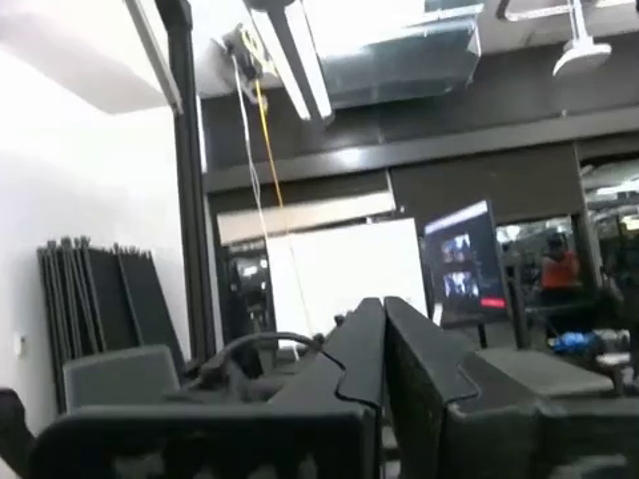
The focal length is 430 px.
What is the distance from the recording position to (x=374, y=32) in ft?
10.312

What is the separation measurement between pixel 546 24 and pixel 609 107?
90.2 centimetres

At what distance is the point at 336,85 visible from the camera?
3730 millimetres

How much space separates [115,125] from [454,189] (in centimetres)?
297.7

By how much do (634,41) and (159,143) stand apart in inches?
170.95

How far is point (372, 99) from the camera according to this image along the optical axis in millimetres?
3822

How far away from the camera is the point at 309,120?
9.572ft

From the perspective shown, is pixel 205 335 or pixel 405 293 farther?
pixel 405 293

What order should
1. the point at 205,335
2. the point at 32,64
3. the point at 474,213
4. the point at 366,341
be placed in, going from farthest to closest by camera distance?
1. the point at 32,64
2. the point at 474,213
3. the point at 205,335
4. the point at 366,341

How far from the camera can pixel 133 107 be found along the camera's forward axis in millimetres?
3882

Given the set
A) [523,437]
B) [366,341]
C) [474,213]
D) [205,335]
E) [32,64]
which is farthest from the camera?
[32,64]

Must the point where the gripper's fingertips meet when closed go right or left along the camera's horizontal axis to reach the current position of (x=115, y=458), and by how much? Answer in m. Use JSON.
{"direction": "left", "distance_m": 0.034}

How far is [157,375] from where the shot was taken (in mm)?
2117

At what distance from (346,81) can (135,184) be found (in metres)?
2.043

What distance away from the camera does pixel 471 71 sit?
351.7cm

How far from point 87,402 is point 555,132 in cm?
384.0

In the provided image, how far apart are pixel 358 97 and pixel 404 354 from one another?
3974 millimetres

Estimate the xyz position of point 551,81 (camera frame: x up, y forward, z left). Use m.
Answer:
(1.406, 3.690, -2.069)

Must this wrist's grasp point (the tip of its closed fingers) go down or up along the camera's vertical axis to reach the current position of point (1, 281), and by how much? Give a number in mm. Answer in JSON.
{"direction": "down", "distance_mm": 239}

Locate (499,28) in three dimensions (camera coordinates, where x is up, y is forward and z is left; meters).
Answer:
(1.791, 3.544, -1.532)

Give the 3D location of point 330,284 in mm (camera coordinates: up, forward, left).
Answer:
(-369, 3572, -100)

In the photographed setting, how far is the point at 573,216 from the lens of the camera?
347.6 cm

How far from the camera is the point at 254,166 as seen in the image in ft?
13.081

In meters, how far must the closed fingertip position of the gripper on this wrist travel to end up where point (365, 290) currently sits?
3.464

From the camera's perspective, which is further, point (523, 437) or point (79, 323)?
point (79, 323)

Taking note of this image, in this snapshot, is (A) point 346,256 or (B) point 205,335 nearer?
(B) point 205,335

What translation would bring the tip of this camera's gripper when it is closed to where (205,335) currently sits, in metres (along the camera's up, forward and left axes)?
(-0.149, 0.651, 0.214)
